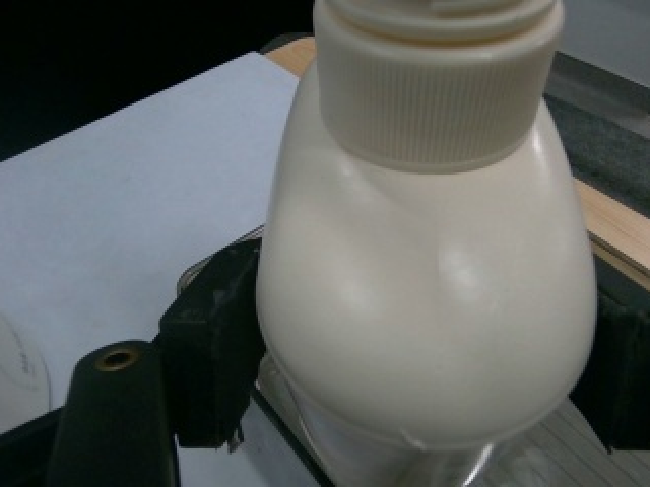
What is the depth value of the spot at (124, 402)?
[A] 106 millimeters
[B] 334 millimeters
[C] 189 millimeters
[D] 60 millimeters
[D] 60 millimeters
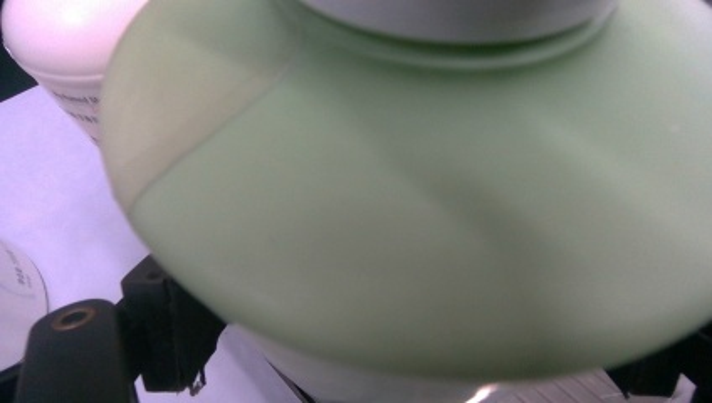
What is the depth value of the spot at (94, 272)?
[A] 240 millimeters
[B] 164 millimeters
[A] 240 millimeters
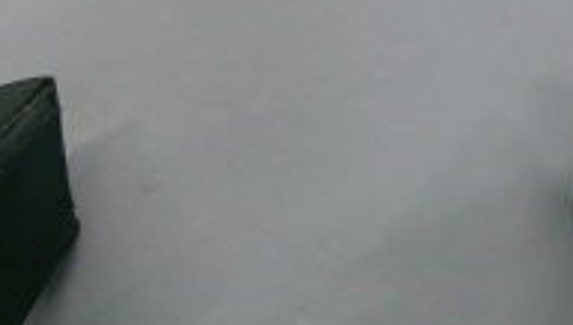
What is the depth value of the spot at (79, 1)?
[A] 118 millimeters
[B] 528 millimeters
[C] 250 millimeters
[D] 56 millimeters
[A] 118 millimeters
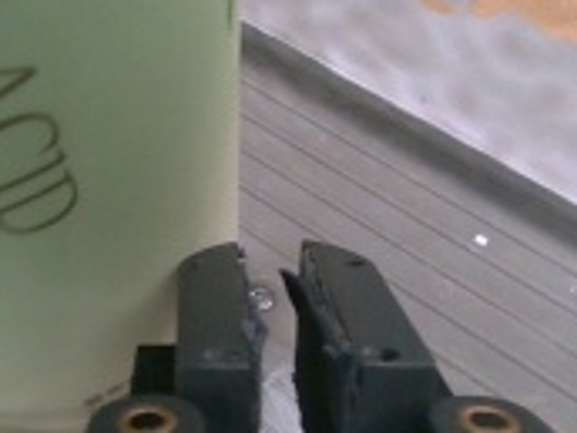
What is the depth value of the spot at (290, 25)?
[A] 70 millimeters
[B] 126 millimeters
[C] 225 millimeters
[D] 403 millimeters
[C] 225 millimeters
